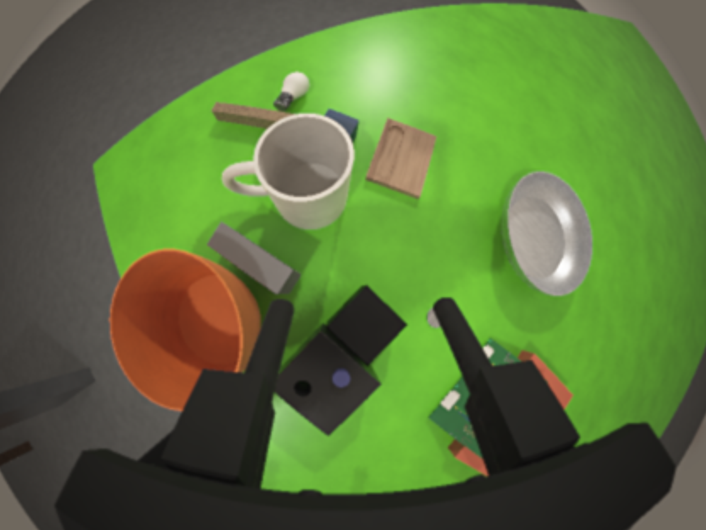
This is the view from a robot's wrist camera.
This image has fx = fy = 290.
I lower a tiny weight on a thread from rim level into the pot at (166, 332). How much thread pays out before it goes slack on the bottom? 9.2 centimeters
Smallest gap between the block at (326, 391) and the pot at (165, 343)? 2.2 centimeters
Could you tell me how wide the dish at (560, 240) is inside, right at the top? 13.4 centimeters
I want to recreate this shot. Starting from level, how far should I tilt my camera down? 83 deg
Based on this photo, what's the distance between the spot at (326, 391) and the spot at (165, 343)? 15.6 centimeters
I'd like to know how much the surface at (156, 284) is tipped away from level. 83 deg
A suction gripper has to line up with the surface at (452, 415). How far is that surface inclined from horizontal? 26 deg
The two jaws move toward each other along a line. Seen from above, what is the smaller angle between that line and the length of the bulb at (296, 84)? 63 deg
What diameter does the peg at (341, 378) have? 1.3 centimeters
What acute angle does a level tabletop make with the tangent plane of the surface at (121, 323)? 88 deg
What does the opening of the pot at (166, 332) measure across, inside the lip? 11.0 centimeters
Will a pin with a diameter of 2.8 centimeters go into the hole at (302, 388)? no
